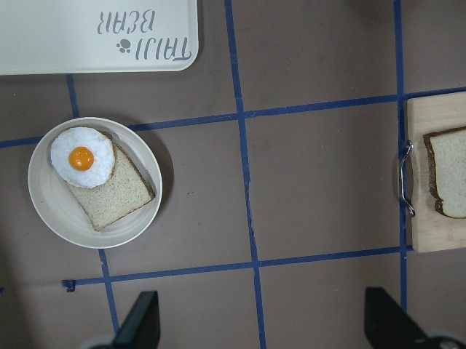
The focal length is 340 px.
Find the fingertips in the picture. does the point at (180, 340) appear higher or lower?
lower
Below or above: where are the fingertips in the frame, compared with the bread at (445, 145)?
below
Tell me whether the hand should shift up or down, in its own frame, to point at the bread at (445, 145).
up
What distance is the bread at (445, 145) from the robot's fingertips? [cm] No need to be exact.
44 centimetres
